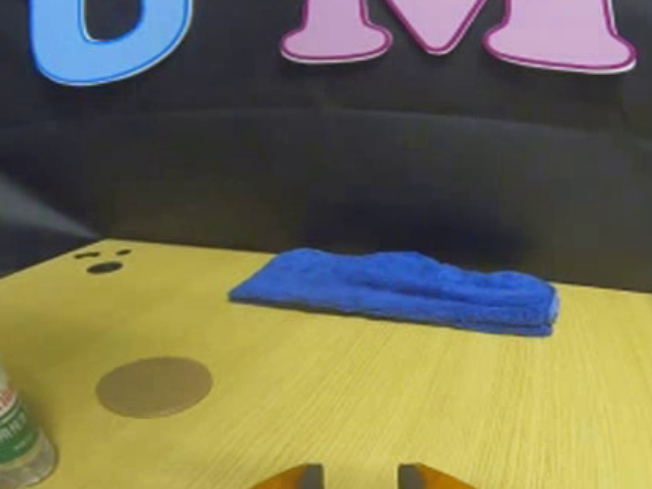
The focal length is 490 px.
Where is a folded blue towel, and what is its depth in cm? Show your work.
Pixel: (398, 288)
Edge pixels: (259, 269), (559, 306)
Size in pixels = √((559 − 259)² + (306 − 269)²) = 302 px
Physical size ≈ 39.4 cm
Depth = focal length × physical size ÷ size in pixels = 490 × 39.4 ÷ 302 = 63.9 cm
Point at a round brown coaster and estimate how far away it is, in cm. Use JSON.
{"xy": [156, 387], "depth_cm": 41.4}
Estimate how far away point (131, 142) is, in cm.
64.5
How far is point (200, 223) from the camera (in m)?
0.719
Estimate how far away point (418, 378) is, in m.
0.436
